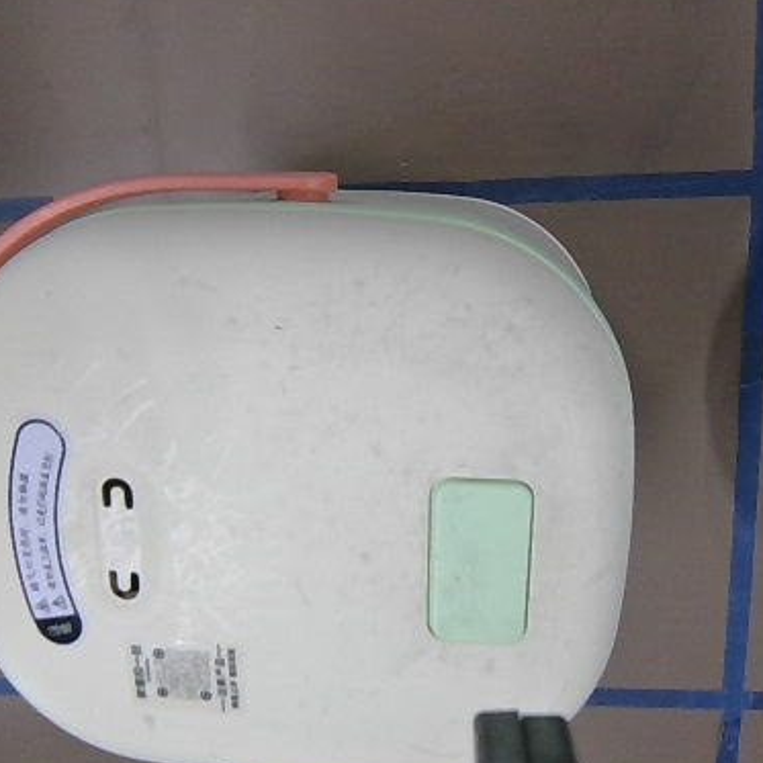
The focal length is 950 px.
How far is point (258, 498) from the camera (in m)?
0.240
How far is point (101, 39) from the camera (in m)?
0.394
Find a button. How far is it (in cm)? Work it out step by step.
Pixel: (481, 557)
Opposite edges: (429, 559), (531, 563)
Size in the image = √((531 - 429)² + (563 - 559)²) = 102 px
Real size ≈ 2.6 cm
Depth = focal length × real size / size in the image = 950 × 2.6 / 102 = 24.2 cm
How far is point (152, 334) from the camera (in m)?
0.232
